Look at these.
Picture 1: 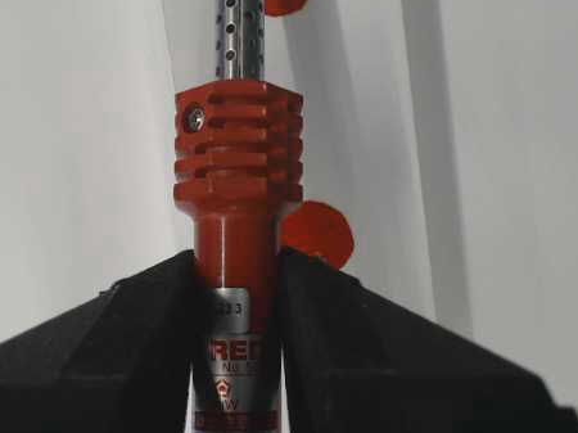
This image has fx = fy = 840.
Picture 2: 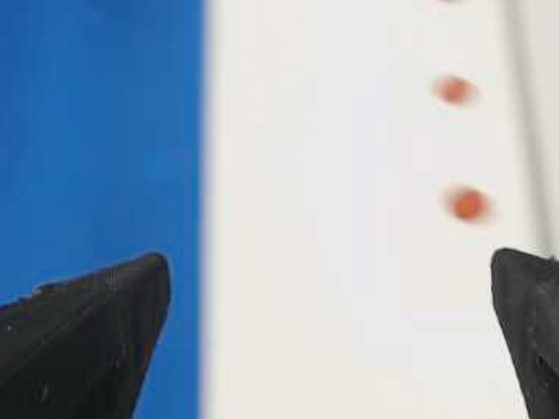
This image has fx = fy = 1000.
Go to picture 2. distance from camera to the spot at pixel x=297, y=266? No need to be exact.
Estimated at 42 centimetres.
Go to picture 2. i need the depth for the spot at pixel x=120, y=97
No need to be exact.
I'd estimate 46 centimetres.
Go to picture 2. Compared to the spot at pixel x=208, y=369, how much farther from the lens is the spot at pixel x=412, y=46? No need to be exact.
About 7 centimetres.
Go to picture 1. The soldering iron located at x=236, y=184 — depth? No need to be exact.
It's 15 centimetres away.
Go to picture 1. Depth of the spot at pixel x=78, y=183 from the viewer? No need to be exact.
Somewhere near 21 centimetres.
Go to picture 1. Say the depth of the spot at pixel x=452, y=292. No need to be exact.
The spot at pixel x=452, y=292 sits about 22 centimetres away.
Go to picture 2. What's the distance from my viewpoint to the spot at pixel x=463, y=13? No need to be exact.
It's roughly 48 centimetres from the lens.
